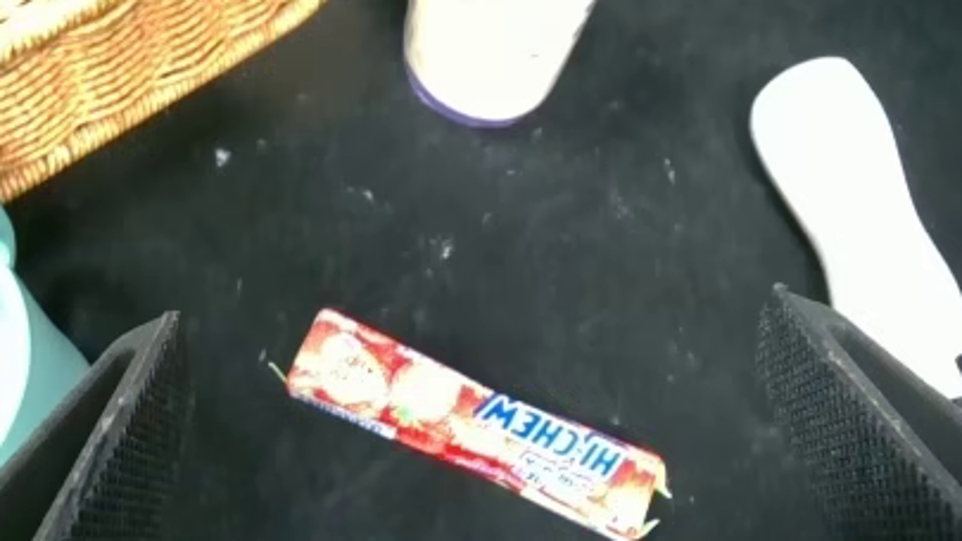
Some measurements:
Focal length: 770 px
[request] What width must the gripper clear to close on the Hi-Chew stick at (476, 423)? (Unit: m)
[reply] 0.026 metres
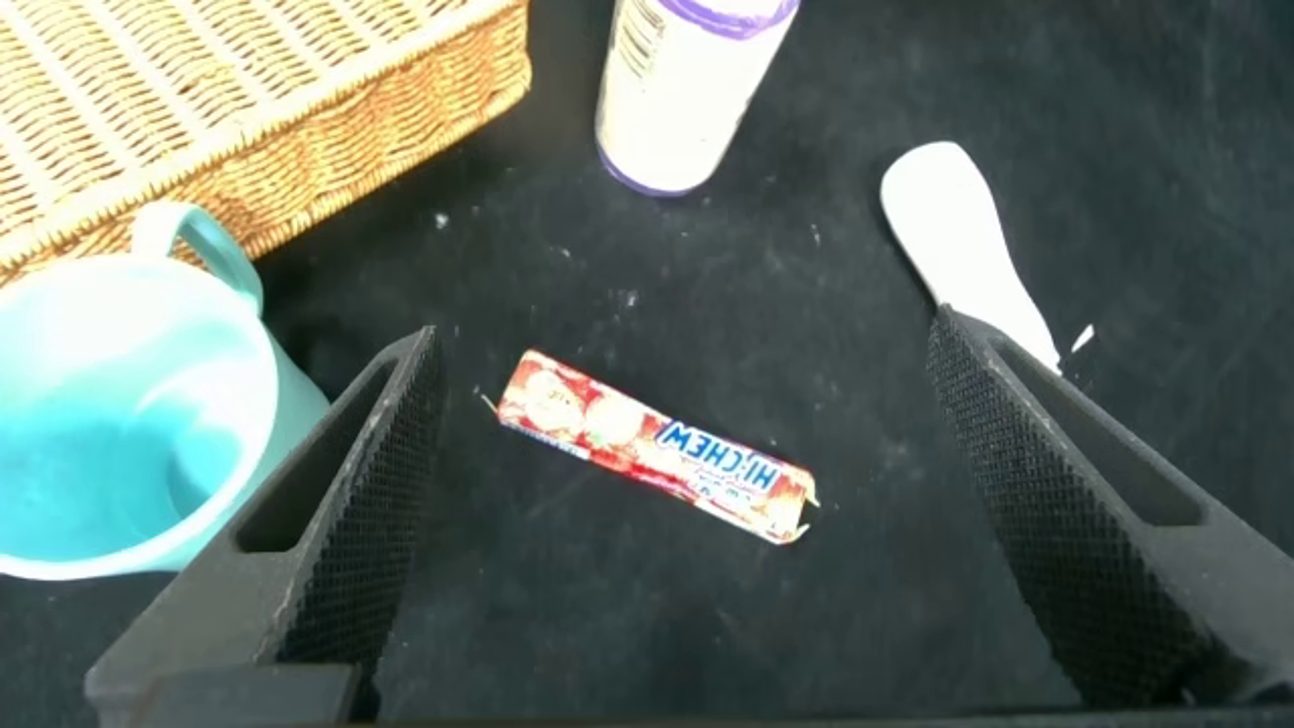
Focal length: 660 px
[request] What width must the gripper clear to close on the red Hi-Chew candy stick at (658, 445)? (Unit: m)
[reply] 0.026 metres
